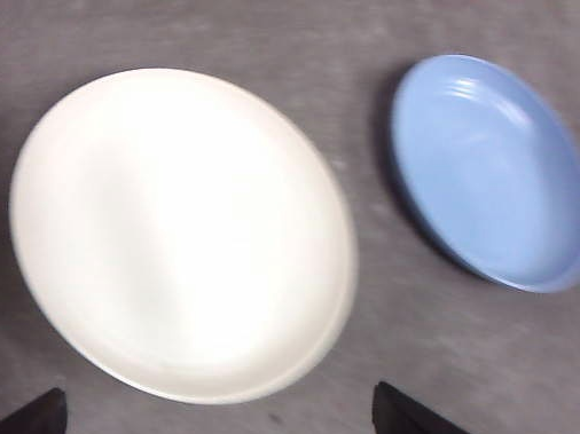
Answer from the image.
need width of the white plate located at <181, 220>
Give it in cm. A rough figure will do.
20
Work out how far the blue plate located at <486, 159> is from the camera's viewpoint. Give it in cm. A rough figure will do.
43
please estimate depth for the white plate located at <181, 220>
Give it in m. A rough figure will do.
0.32
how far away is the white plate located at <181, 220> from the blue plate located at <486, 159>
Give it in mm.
276
